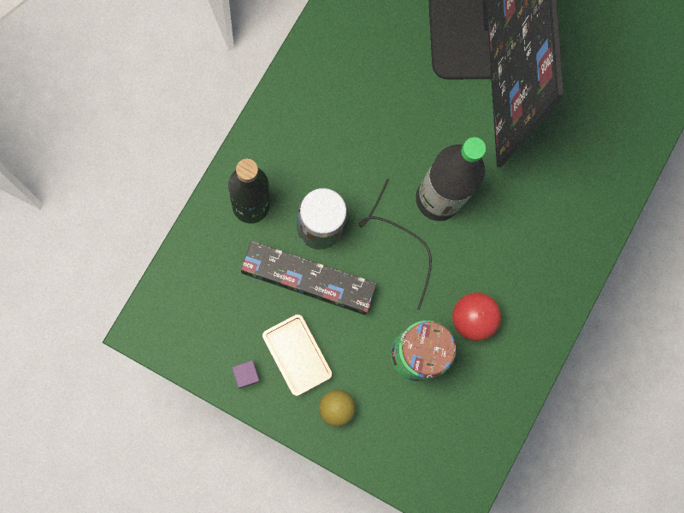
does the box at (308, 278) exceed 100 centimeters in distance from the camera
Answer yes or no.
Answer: Yes.
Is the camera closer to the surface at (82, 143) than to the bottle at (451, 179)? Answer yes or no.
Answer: No.
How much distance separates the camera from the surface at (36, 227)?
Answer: 227 centimeters.
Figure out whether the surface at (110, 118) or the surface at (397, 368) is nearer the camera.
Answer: The surface at (397, 368).
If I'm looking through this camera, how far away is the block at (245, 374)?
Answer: 155 centimeters.
